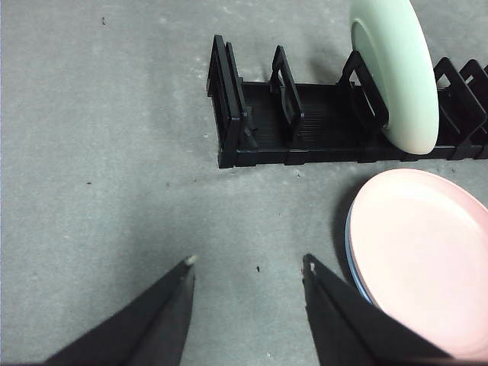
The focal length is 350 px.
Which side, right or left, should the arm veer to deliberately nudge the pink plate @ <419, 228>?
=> right
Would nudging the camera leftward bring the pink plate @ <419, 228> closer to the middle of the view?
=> no
